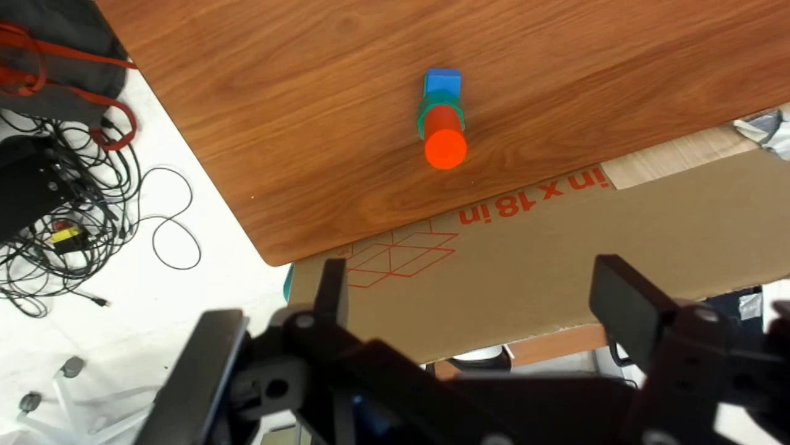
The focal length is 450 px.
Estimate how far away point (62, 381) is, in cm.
177.7
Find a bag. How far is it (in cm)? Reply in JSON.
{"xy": [64, 65], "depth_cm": 107.3}
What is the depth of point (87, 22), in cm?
107.7
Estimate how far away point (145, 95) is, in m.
1.241
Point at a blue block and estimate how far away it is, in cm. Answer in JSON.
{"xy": [442, 79], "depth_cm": 39.7}
